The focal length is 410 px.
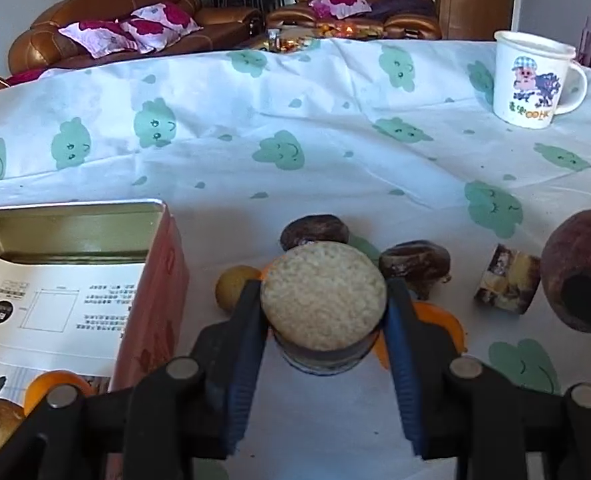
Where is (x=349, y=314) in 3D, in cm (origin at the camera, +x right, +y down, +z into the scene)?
(1.4, 2.0, 10.6)

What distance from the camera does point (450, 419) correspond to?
0.070 meters

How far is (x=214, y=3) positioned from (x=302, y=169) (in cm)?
424.1

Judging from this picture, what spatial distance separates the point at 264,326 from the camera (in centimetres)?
11.2

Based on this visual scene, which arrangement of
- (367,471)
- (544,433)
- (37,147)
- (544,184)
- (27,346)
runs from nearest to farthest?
(544,433), (367,471), (27,346), (544,184), (37,147)

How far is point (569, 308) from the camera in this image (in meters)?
0.123

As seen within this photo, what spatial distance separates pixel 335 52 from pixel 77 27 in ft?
7.873

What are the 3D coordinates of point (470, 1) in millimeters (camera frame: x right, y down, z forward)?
(1828, -2476, 3461)

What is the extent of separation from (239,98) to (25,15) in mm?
2717

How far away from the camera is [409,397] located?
8.1cm

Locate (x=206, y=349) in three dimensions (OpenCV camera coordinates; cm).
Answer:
(-2.1, 2.6, 9.1)

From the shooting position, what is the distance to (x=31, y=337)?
192 millimetres

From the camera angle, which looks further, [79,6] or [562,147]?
[79,6]

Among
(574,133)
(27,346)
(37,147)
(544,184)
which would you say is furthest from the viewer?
(574,133)

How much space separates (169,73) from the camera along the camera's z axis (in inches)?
15.60

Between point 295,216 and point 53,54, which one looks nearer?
point 295,216

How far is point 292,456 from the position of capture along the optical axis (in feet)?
0.490

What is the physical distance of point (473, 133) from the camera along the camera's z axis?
0.383m

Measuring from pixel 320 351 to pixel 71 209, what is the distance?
0.189 meters

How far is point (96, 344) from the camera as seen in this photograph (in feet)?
0.632

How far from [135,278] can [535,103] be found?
423mm

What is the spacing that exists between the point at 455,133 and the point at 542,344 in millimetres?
265

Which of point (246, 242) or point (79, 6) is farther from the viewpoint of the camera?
point (79, 6)
